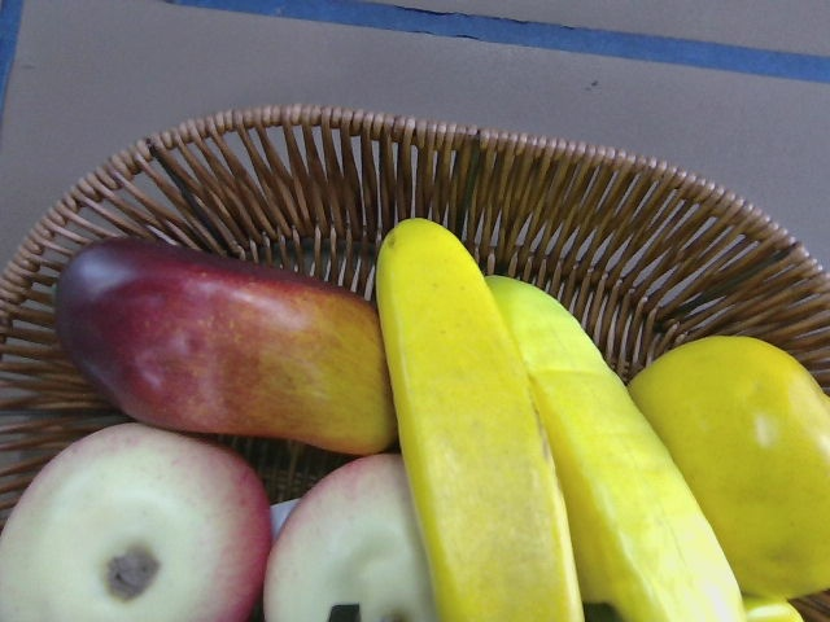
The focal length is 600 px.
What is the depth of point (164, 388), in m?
0.182
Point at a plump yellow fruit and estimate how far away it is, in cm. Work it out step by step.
Pixel: (476, 454)
Endpoints: (401, 441), (533, 411)
Size in pixels = sqrt((533 - 401)^2 + (441 - 411)^2) = 135 px
True size: about 3.5 cm
Depth = focal length * true size / size in pixels = 600 * 3.5 / 135 = 15.6 cm
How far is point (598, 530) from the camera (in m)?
0.146
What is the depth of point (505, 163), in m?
0.196
